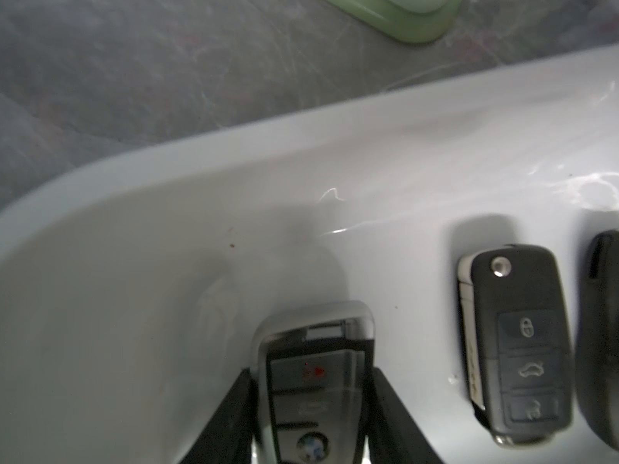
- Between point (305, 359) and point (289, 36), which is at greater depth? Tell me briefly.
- Point (289, 36), by depth.
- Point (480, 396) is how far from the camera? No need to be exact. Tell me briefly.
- Roughly 9 cm.
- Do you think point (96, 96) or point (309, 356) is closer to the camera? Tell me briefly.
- Going with point (309, 356).
